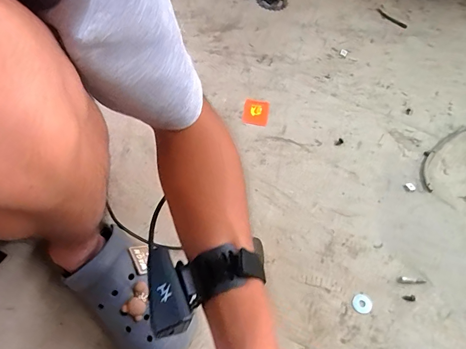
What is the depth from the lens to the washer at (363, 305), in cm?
52.9
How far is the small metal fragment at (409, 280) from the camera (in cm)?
54.9
